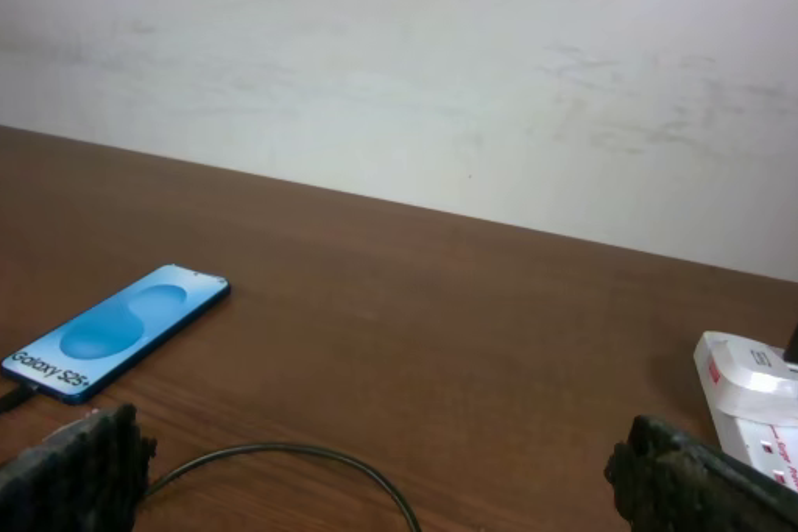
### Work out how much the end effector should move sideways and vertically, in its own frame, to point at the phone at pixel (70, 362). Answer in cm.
left: 21.5; down: 14.0

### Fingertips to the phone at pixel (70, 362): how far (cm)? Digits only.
32.8

